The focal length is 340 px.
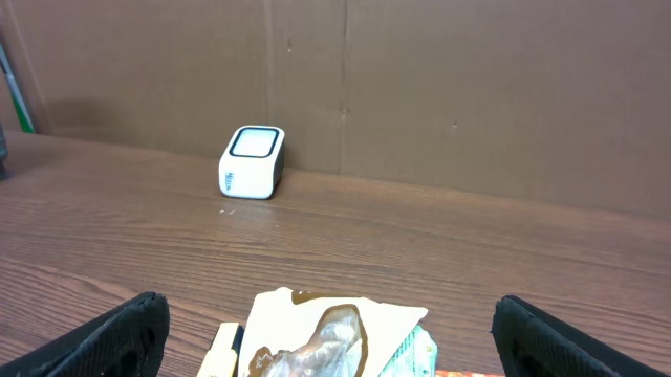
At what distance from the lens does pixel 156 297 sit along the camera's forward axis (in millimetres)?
90

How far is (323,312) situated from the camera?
0.266m

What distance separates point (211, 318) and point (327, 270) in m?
0.133

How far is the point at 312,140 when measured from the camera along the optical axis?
0.638m

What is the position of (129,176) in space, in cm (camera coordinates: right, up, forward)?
(-37.0, 1.9, 61.6)

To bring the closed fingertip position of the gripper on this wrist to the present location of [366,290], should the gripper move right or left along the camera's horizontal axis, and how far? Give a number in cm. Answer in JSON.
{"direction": "right", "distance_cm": 3.6}

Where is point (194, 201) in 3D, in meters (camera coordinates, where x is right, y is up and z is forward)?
(-0.217, -0.023, 0.533)

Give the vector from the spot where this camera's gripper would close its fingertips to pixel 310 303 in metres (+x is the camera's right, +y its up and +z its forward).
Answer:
(-0.018, -0.061, 0.185)

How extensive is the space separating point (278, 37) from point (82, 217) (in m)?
0.412

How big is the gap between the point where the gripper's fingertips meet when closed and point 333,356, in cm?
16.7

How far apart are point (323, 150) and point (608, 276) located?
452mm

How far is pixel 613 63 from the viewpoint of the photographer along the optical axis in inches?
17.96

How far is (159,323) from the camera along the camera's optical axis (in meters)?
0.091

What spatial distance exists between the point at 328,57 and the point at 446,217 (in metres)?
0.322

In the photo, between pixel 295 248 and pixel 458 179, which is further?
pixel 458 179

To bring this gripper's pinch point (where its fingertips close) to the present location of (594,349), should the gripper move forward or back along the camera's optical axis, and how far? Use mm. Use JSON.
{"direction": "back", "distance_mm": 32}

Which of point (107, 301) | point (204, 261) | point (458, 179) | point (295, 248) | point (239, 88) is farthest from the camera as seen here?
point (239, 88)

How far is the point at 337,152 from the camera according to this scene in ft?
2.071

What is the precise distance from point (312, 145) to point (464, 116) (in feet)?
0.884

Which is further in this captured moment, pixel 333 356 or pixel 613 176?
pixel 613 176

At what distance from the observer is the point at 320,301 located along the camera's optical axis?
0.903ft

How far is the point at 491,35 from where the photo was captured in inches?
19.12

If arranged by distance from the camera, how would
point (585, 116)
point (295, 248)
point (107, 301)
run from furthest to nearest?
point (585, 116) > point (295, 248) > point (107, 301)

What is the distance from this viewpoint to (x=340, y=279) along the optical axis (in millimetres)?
377

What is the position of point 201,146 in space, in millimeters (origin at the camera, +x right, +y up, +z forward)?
(-279, 87, 724)

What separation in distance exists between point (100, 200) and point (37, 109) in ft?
1.735
